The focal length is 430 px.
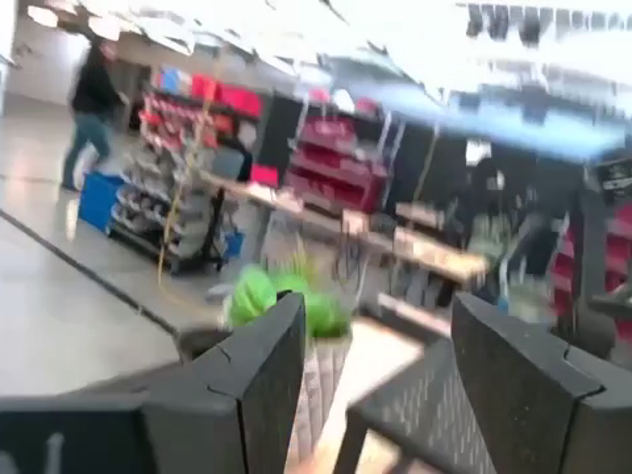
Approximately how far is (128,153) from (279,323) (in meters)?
3.509

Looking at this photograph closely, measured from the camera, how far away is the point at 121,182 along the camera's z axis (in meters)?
3.372

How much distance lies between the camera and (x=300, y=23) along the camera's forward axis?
452.5 centimetres

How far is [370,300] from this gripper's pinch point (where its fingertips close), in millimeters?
802

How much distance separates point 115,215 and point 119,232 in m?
0.139

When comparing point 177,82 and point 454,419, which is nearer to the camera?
point 454,419

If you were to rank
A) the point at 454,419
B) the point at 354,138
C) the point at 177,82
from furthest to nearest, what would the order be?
the point at 354,138 > the point at 177,82 > the point at 454,419

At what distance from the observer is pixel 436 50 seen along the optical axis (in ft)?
13.711

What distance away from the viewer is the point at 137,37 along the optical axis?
4992 millimetres

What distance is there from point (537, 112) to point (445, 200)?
49.54 inches

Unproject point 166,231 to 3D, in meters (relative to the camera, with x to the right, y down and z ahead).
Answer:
(-1.006, -0.039, 2.950)

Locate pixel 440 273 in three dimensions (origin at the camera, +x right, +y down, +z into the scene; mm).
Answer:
(613, 178, 2062)

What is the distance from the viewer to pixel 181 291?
2.741 metres

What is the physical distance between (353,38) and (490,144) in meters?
1.815

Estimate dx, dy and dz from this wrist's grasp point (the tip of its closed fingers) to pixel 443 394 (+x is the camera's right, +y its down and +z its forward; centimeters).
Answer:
(8.0, 10.0, 21.0)

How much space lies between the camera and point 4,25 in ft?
16.207

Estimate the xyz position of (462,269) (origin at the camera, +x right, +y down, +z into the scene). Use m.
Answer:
(0.722, 0.159, 2.051)

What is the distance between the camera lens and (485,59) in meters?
4.008

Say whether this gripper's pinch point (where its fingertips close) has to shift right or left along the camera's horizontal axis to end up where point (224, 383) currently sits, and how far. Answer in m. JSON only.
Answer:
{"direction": "left", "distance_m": 0.031}

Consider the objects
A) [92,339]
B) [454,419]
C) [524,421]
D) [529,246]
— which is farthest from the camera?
[529,246]

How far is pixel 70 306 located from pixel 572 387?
8.261 feet

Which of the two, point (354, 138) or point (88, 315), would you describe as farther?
point (354, 138)

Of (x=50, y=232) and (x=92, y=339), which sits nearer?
(x=92, y=339)

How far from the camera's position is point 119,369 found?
1819 millimetres

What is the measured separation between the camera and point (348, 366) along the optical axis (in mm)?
616

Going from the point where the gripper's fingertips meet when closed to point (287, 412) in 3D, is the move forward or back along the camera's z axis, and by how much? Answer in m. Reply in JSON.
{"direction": "back", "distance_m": 0.023}

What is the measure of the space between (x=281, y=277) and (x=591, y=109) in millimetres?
4583
